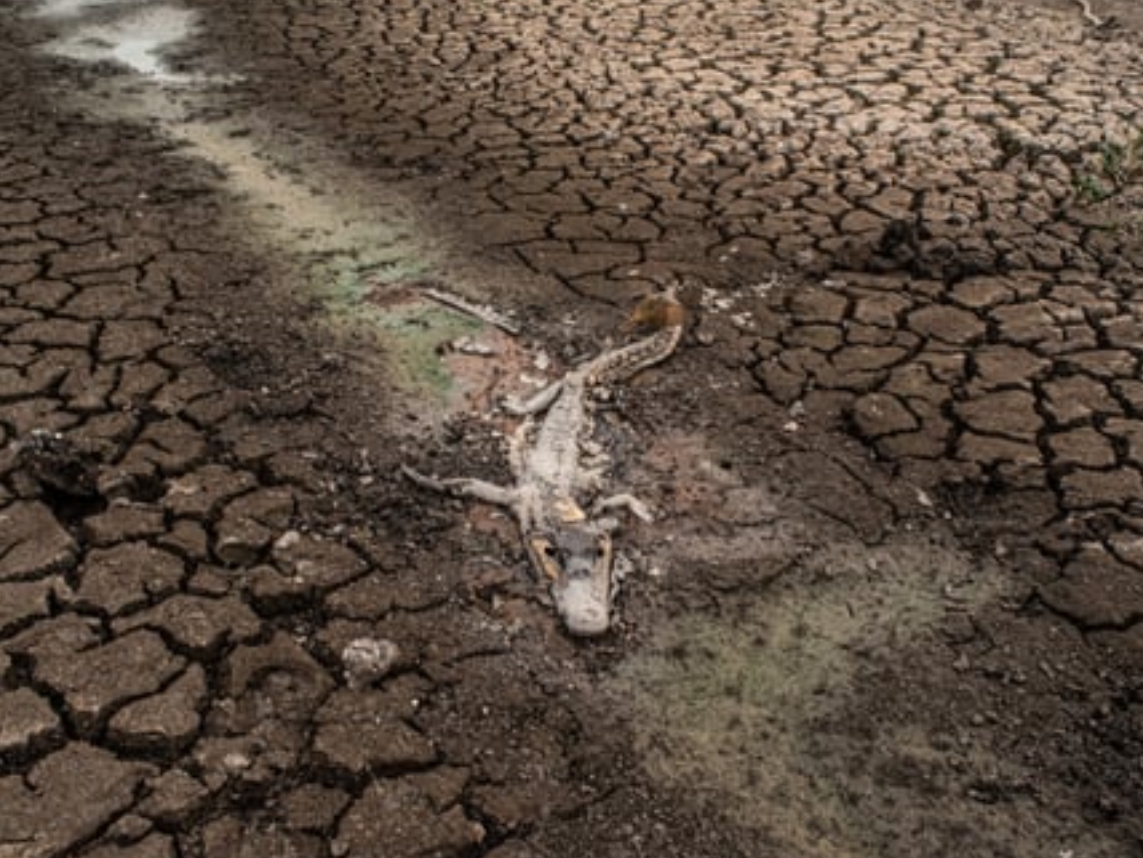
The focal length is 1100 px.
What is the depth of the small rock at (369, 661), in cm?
260.9
